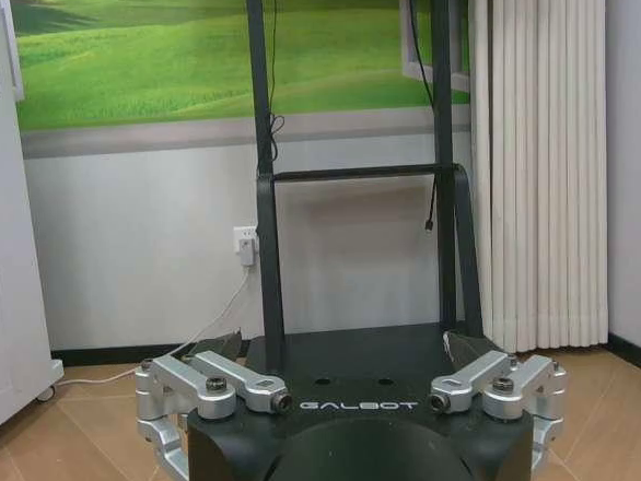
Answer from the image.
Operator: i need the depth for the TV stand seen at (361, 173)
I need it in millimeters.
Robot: The depth is 1049 mm.
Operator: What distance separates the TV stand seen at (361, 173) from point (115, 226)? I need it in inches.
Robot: Looks like 32.2 in.
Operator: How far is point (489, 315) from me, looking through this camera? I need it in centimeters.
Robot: I'd say 125.4 cm.
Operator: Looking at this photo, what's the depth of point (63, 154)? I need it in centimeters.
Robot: Estimated at 132.0 cm.
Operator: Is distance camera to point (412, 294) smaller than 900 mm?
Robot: no
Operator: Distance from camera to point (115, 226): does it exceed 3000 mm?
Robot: no
